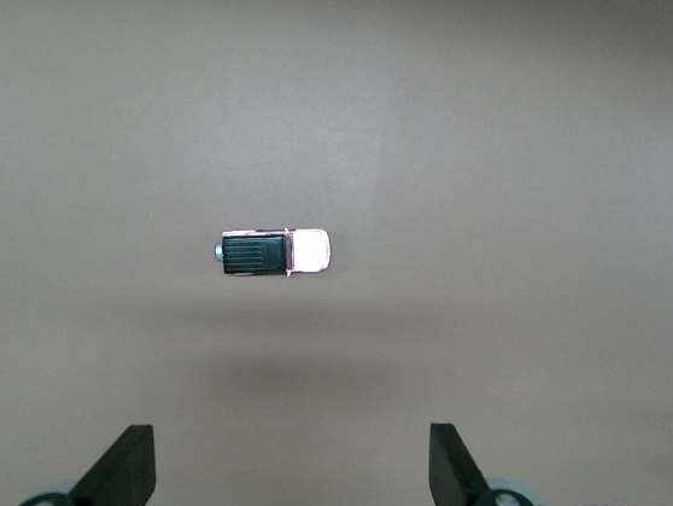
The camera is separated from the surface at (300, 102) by 56 centimetres.
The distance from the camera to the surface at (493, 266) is 59 centimetres.
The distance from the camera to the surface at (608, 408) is 62 centimetres.
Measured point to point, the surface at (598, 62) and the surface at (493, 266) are 28 centimetres apart.
